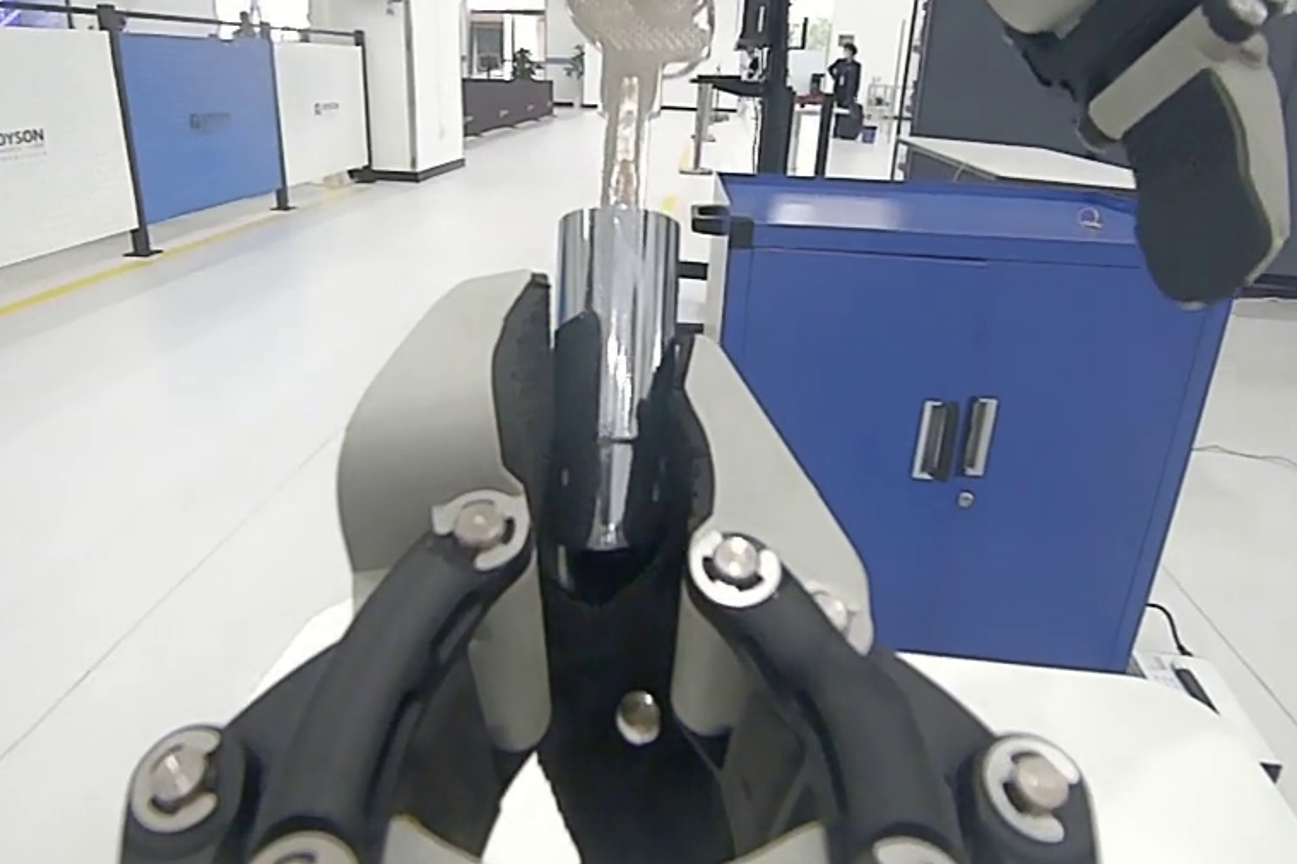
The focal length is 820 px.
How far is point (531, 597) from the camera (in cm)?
9.2
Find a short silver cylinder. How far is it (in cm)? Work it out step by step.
Position in the image: (611, 257)
Opposite edges: (607, 551), (620, 208)
Apparent size = sqrt((620 - 607)**2 + (551 - 208)**2) = 343 px
Physical size ~ 4.9 cm
Depth = focal length * physical size / apparent size = 820 * 4.9 / 343 = 11.7 cm
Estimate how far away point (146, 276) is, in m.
3.75
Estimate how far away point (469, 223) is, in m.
5.08
